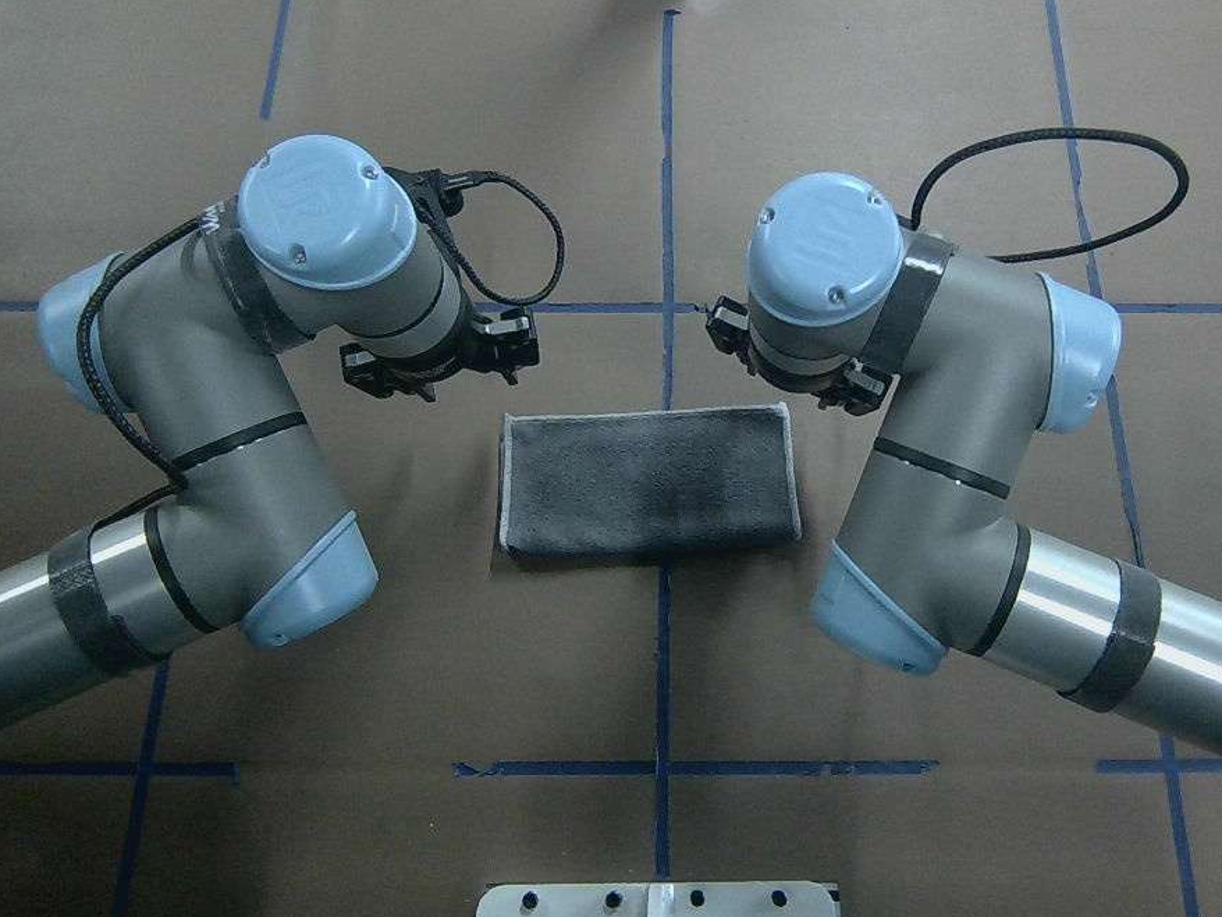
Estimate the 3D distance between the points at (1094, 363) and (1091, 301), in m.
0.036
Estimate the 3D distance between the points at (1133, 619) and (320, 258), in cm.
43.5
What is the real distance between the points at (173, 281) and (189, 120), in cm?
58.9
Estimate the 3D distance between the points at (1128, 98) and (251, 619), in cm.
92.8
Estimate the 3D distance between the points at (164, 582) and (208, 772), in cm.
34.3
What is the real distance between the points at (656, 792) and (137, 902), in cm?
38.9
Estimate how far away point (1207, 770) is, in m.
0.761
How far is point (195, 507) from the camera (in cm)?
50.0
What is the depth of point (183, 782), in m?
0.747
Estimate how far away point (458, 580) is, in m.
0.807
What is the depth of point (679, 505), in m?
0.819
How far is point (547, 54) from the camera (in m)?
0.996
